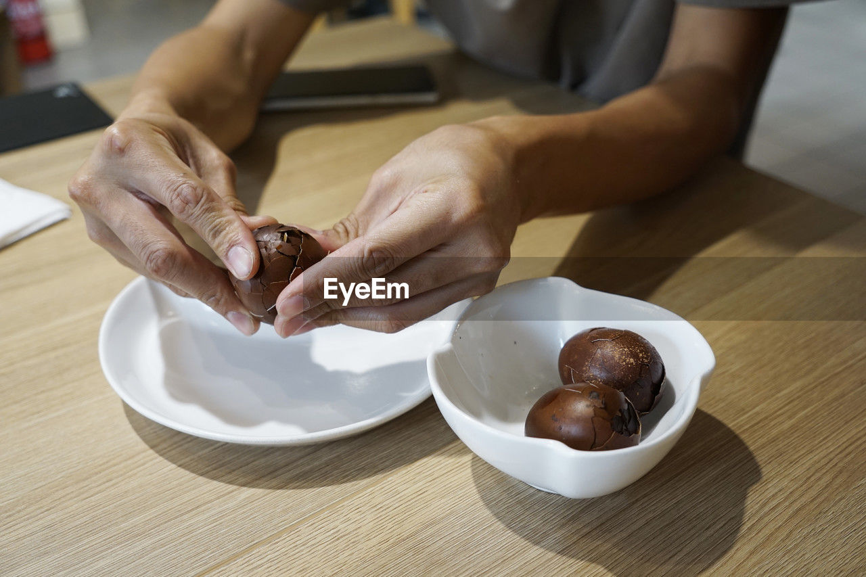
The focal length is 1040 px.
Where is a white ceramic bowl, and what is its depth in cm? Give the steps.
Pixel: (528, 368)
Edges: (427, 368), (699, 391)
Size in pixels = sqrt((699 - 427)**2 + (391 - 368)**2) = 273 px
True size ~ 13.2 cm
Distance = focal length * true size / size in pixels = 1040 * 13.2 / 273 = 50.3 cm
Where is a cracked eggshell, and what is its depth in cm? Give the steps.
Pixel: (585, 417)
Edges: (529, 412), (640, 423)
Size in pixels = sqrt((640 - 529)**2 + (423 - 412)**2) = 112 px
True size ~ 4.8 cm
Distance = focal length * true size / size in pixels = 1040 * 4.8 / 112 = 44.6 cm
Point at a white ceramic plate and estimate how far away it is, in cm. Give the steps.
Pixel: (260, 371)
Edges: (101, 358), (429, 386)
Size in pixels = sqrt((429 - 101)**2 + (386 - 358)**2) = 329 px
True size ~ 17.7 cm
Distance = focal length * true size / size in pixels = 1040 * 17.7 / 329 = 56.0 cm
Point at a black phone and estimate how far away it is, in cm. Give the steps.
Pixel: (352, 88)
Edges: (265, 97), (435, 83)
Size in pixels = sqrt((435 - 265)**2 + (97 - 83)**2) = 171 px
True size ~ 13.8 cm
Distance = focal length * true size / size in pixels = 1040 * 13.8 / 171 = 83.9 cm
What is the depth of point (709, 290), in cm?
59.9
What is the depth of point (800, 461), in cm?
49.2
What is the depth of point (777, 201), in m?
0.677
